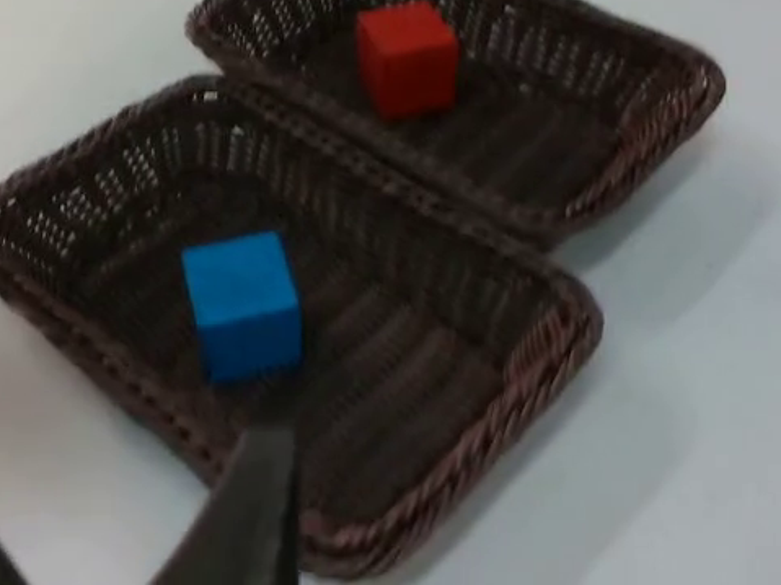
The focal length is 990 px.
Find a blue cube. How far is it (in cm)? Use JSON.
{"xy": [238, 279], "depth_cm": 47.3}
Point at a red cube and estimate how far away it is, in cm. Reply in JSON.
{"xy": [405, 43], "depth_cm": 59.6}
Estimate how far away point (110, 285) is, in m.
0.543
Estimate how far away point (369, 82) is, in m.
0.627
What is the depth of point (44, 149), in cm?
64.1
